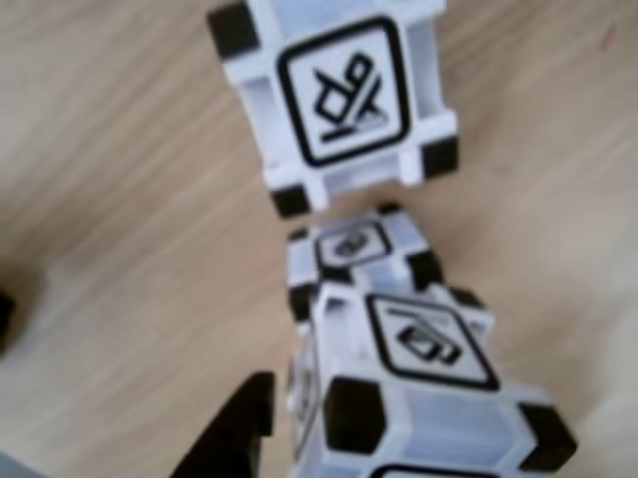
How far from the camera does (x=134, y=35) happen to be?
9.6 centimetres

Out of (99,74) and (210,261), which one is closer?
(99,74)

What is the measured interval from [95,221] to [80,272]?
0.03 meters

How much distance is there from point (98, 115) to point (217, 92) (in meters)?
0.05

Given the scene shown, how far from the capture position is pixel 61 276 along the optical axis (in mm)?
130

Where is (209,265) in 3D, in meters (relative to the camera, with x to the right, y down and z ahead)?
(-0.058, 0.015, 0.138)

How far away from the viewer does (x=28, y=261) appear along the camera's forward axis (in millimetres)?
124

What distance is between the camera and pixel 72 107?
4.04 inches

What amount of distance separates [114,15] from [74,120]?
4.6cm

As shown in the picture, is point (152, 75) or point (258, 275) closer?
point (152, 75)

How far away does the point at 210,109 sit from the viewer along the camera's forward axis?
10.9cm

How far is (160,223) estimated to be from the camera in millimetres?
126

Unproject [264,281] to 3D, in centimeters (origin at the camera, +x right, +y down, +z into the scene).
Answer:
(-2.8, 2.5, 14.6)

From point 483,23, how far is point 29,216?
0.761 ft

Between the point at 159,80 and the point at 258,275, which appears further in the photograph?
the point at 258,275

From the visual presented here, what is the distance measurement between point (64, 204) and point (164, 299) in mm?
67

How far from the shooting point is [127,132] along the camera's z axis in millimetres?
109

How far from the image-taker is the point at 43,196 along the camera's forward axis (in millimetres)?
114

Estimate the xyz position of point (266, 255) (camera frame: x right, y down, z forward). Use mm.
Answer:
(-26, 10, 140)

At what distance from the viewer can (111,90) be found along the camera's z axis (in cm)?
10.2

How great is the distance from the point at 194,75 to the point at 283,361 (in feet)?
0.57
